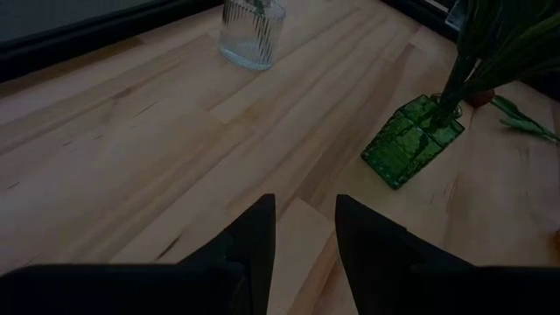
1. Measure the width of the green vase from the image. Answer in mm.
52 mm.
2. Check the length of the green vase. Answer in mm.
76 mm.
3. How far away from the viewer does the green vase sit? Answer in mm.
259 mm.
